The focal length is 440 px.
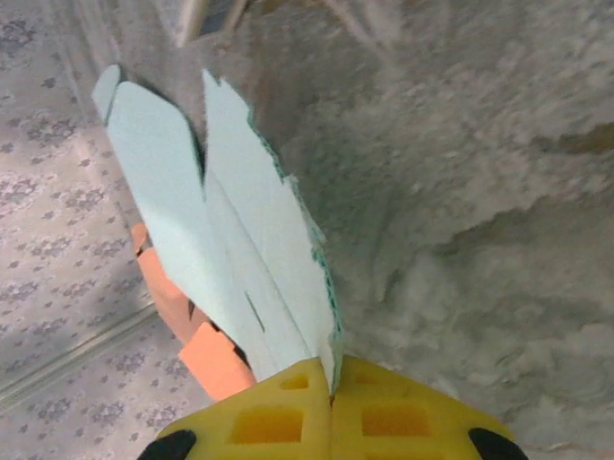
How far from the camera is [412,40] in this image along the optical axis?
0.265ft

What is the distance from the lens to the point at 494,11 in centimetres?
6.6

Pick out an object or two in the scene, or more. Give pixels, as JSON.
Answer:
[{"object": "paper box", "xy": [225, 250]}]

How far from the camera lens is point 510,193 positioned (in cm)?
8.0

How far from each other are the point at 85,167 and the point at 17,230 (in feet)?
0.377

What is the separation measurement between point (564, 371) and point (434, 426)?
43 millimetres

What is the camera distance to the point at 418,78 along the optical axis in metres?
0.084

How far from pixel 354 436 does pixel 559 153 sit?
0.054 m

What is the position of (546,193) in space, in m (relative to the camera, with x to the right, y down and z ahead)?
(0.041, -0.006, 0.074)

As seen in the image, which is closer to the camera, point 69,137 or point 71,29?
point 71,29

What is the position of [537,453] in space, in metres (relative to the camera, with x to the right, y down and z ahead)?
(0.059, 0.058, 0.112)

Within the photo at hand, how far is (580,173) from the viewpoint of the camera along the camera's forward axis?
0.220 ft

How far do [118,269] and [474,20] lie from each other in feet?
2.461

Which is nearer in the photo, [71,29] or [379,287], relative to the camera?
[379,287]

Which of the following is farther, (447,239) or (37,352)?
(37,352)

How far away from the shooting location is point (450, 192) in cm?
9.2

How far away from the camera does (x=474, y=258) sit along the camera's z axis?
9.6 cm

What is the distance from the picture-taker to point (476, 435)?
0.202 feet
